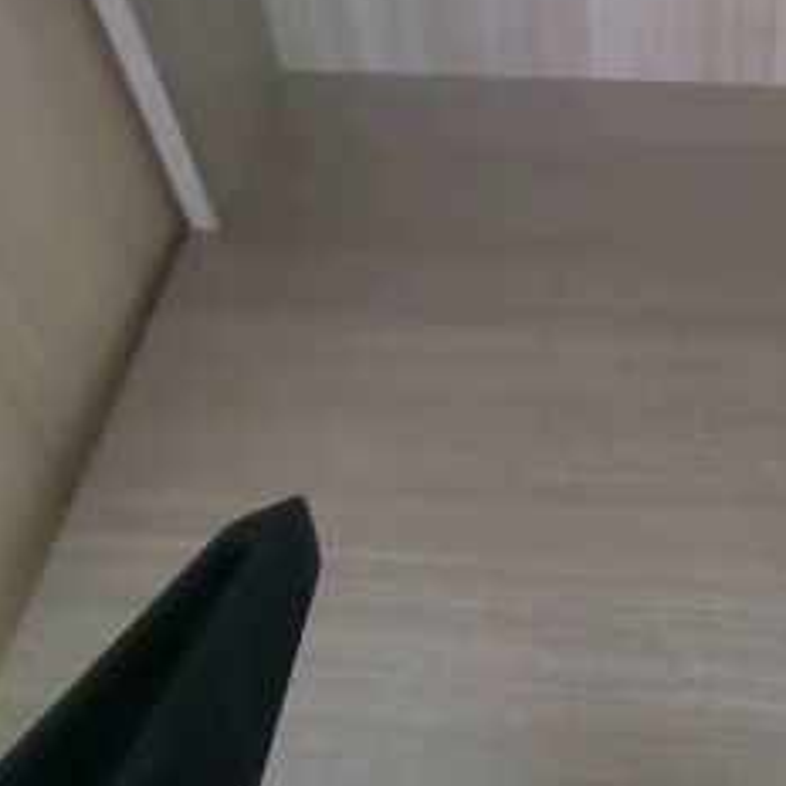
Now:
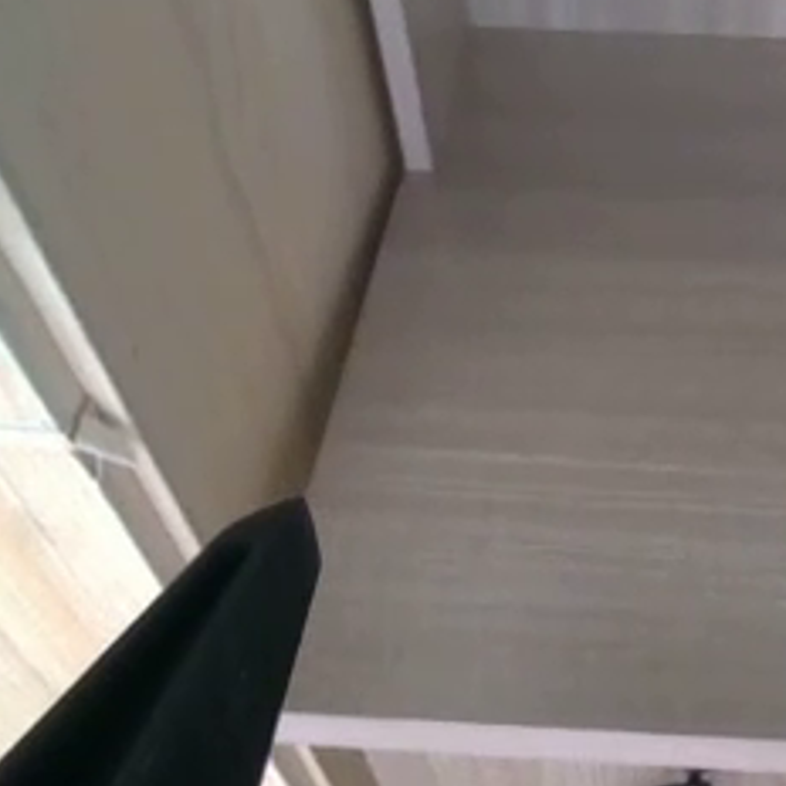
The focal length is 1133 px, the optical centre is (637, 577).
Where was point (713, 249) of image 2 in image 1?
[502, 312]
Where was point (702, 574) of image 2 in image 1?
[439, 675]
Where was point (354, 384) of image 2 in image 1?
[102, 466]
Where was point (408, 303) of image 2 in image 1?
[172, 375]
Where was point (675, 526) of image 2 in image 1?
[418, 622]
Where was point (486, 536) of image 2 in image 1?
hidden
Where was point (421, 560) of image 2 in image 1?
hidden
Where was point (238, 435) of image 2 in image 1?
out of view
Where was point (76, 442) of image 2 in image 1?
out of view
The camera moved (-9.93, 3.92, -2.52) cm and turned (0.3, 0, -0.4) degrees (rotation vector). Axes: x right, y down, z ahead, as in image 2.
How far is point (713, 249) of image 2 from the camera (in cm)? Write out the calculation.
Match in image 1: (502, 312)
Lens distortion: small
Without the rotation = (502, 312) rotated by (-0.3, 0, 0.4) degrees = (504, 317)
Shift in x = 504 - 713 = -209 px
Pixels from centre = 504 - 637 = -133 px
Depth = (focal length · move right - pixels from centre · move ahead) / shift = (1133 · (-9.93) - (-133) · (-2.52)) / (-209) = (-11250.69 - 335.16) / (-209) = -11585.85 / (-209) = 55.4 cm
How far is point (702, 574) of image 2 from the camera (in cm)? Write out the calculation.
Match in image 1: (439, 675)
Lens distortion: small
Without the rotation = (439, 675) rotated by (-0.3, 0, 0.4) degrees = (438, 680)
Shift in x = 438 - 702 = -264 px
Pixels from centre = 438 - 637 = -199 px
Depth = (focal length · move right - pixels from centre · move ahead) / shift = (1133 · (-9.93) - (-199) · (-2.52)) / (-264) = (-11250.69 - 501.48) / (-264) = -11752.17 / (-264) = 44.5 cm
